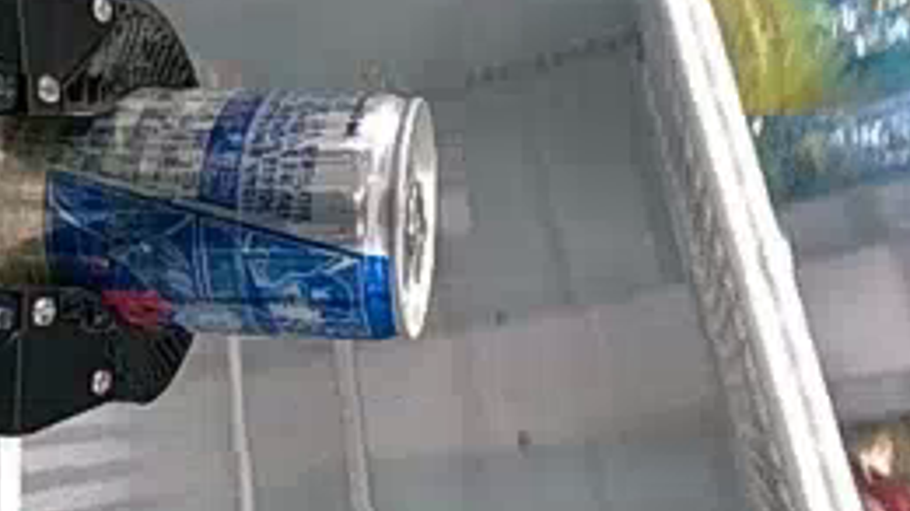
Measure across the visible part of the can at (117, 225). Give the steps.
Real size ≈ 4.1 cm
Edge pixels: (114, 305), (122, 102)
Size in the image = √((122 - 114)² + (305 - 102)²) = 203 px
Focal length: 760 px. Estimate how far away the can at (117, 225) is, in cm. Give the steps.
Depth = focal length · real size / size in the image = 760 · 4.1 / 203 = 15.3 cm
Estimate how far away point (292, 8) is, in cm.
47.4
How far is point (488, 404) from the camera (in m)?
0.568
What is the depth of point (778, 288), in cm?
20.9
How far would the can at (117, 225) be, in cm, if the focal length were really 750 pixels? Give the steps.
Depth = focal length · real size / size in the image = 750 · 4.1 / 203 = 15.1 cm
